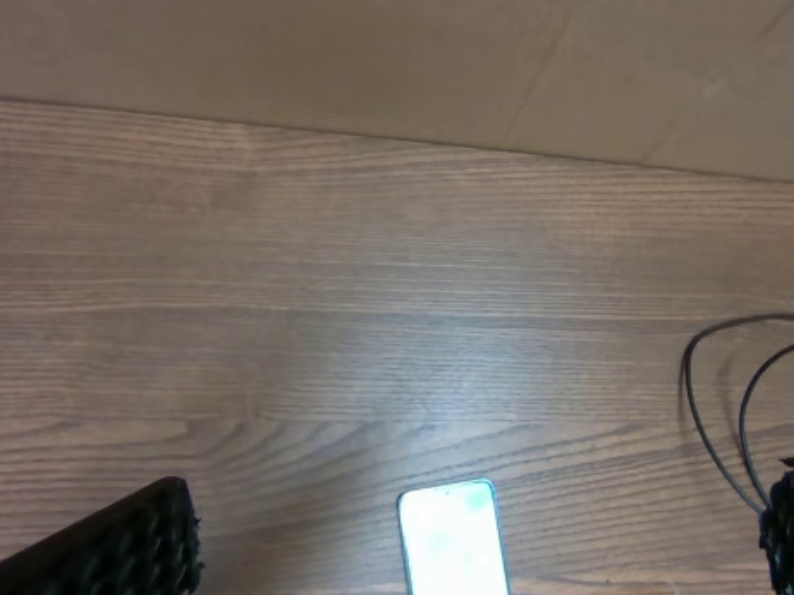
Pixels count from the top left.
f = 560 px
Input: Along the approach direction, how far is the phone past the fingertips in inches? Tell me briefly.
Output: 8.6 in ahead.
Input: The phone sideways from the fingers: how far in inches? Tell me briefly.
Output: 0.2 in to the left or so.
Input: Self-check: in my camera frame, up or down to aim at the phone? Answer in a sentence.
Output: Camera frame says down.
